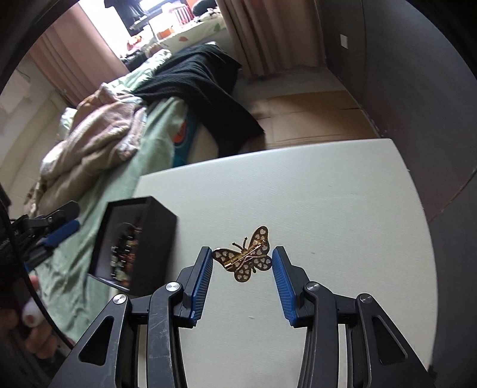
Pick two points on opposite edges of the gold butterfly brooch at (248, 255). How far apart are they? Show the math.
Actual size ≈ 3.5 cm
Edges: (224, 268), (269, 245)
Size in pixels = √((269 - 224)² + (268 - 245)²) = 51 px
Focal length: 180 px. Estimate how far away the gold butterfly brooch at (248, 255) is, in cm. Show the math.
Depth = focal length × actual size / size in pixels = 180 × 3.5 / 51 = 12.4 cm
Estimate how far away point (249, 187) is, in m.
0.229
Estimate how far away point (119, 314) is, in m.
0.051
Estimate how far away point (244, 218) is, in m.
0.212
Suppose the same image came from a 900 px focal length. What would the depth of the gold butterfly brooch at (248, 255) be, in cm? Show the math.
Depth = focal length × actual size / size in pixels = 900 × 3.5 / 51 = 61.8 cm
